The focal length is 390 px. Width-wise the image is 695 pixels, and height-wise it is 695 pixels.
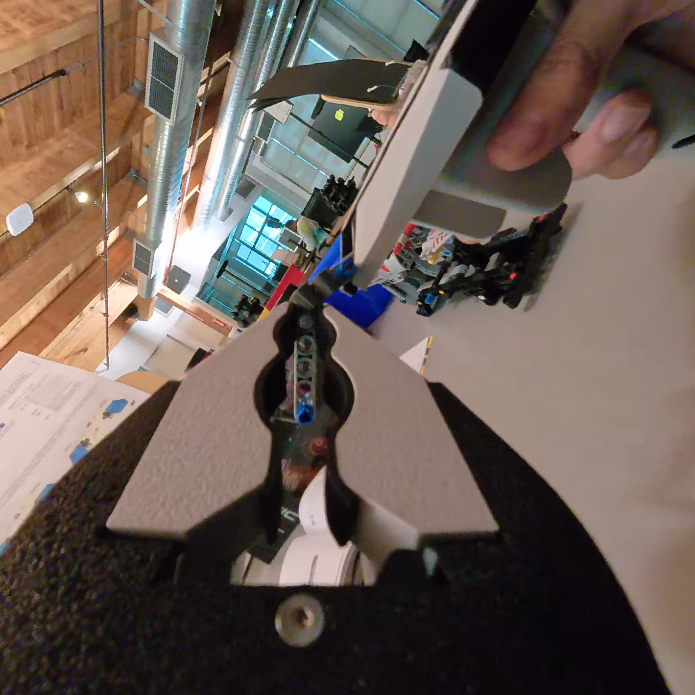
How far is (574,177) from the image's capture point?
17.7cm

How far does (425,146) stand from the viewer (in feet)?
0.393

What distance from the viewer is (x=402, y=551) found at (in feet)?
0.204

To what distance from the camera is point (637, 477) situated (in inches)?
6.37

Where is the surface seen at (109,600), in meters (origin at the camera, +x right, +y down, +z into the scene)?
(-0.033, 0.035, 0.052)

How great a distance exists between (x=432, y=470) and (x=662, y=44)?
0.171 m

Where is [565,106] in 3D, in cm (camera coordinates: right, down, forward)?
(6.2, -7.0, 12.2)

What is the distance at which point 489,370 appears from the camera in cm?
28.2

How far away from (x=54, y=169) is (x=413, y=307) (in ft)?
14.387

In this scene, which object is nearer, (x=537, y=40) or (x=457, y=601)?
(x=457, y=601)

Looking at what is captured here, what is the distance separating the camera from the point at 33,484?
468 mm

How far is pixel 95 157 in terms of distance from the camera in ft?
12.274

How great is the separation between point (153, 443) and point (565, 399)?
200mm

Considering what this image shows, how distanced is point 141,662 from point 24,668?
15 mm

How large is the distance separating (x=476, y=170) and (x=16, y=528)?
60.5 cm

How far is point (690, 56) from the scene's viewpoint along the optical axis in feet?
0.490

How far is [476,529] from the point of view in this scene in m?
0.067

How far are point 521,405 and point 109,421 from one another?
52.6 cm

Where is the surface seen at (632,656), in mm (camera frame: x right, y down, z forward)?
(36, 39, 55)
